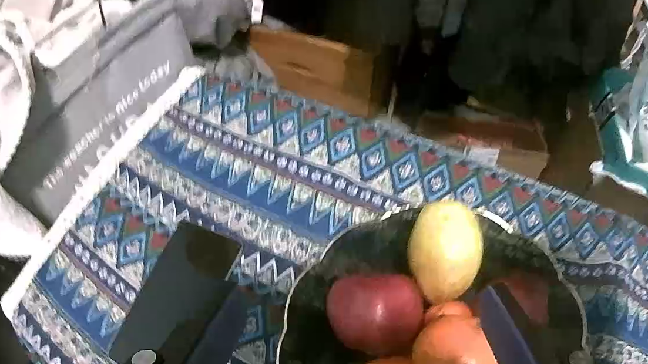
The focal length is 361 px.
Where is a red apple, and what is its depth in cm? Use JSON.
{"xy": [376, 313], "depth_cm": 23.6}
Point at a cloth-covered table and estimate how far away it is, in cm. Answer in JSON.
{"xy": [270, 169], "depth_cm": 37.2}
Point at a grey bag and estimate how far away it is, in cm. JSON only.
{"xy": [100, 99], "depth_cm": 33.5}
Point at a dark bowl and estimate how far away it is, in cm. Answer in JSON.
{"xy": [289, 322], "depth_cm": 25.2}
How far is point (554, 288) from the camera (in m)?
0.269
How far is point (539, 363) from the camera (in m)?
0.070
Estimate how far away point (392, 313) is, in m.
0.237
